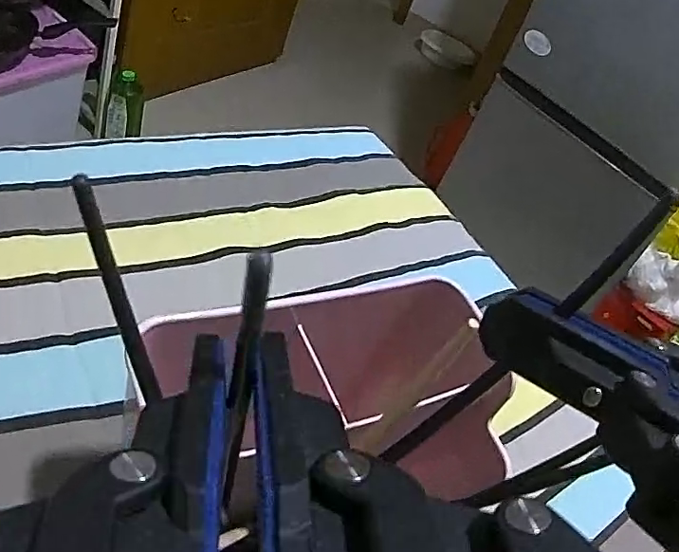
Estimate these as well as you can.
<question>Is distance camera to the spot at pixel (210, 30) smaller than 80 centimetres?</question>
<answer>no</answer>
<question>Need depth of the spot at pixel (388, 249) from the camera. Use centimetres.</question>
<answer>around 47.4 centimetres</answer>
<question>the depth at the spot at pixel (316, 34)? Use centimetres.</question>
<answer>around 247.5 centimetres</answer>
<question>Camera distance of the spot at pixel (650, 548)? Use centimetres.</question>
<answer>around 35.2 centimetres</answer>
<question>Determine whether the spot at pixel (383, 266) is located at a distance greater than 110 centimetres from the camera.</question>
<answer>no</answer>
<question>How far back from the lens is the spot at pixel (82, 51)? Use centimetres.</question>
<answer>around 119.8 centimetres</answer>
